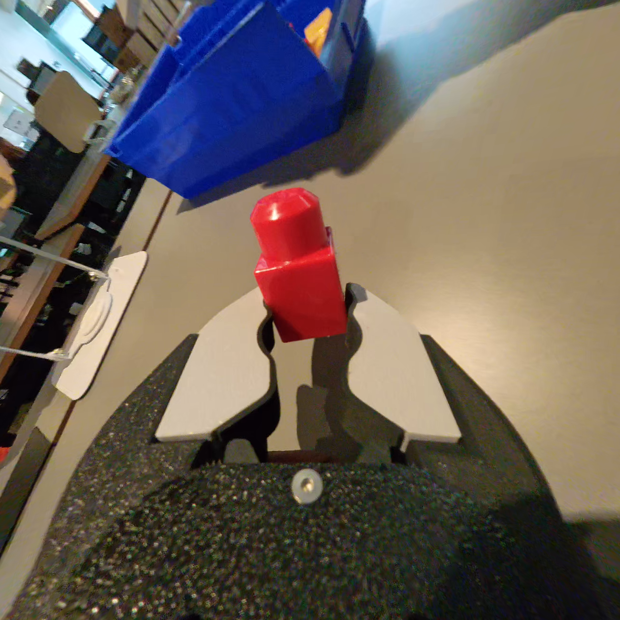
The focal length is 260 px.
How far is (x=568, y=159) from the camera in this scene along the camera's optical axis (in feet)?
0.434

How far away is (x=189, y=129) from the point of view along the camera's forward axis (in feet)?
0.882

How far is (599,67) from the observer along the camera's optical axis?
14.0 centimetres

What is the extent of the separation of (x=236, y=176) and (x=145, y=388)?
32.6 centimetres

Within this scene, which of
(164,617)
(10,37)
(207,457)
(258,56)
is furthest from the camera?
(10,37)

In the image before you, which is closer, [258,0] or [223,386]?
[223,386]

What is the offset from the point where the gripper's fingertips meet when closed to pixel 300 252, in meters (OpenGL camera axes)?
(-0.003, 0.012, 0.047)

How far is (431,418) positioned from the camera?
67mm

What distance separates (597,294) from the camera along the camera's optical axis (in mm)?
108

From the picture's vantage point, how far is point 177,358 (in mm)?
83

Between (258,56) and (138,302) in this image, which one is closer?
(258,56)

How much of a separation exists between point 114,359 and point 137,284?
11.2 cm

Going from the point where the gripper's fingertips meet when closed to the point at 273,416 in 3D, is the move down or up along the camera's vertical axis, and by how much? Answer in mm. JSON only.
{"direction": "down", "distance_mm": 41}

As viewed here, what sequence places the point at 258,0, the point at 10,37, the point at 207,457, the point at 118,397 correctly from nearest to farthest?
the point at 207,457, the point at 118,397, the point at 258,0, the point at 10,37

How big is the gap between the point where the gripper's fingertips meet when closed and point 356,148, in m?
0.159

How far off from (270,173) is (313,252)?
0.234 m

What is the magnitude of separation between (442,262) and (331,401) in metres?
0.103

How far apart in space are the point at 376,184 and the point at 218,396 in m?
0.190

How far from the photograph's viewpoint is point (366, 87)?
0.249m

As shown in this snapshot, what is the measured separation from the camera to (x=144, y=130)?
0.909 feet

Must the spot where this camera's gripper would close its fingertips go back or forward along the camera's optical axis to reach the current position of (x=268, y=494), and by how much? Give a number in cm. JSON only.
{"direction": "back", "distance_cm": 9.5}

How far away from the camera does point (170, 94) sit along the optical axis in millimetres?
233

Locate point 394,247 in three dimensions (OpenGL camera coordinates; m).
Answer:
(0.055, 0.041, -0.170)

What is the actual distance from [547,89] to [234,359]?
0.228m

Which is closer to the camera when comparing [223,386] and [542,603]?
[542,603]

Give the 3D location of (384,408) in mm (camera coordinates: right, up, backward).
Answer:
(20, -26, -69)

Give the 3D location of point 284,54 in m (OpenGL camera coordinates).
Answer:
(-0.019, 0.187, -0.190)
